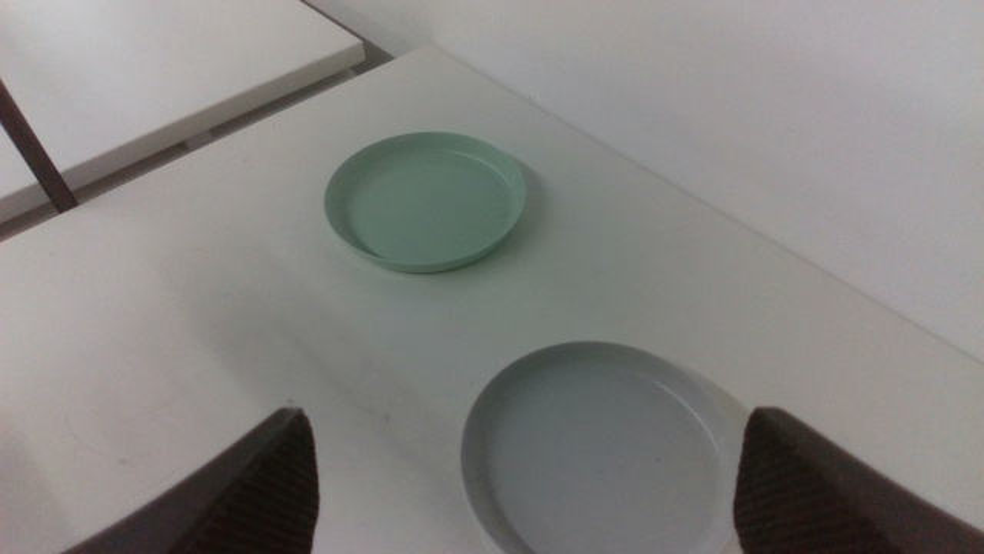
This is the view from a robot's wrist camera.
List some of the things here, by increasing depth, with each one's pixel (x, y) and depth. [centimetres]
- gray plate: [572, 448], 48.7 cm
- green plate: [431, 202], 66.9 cm

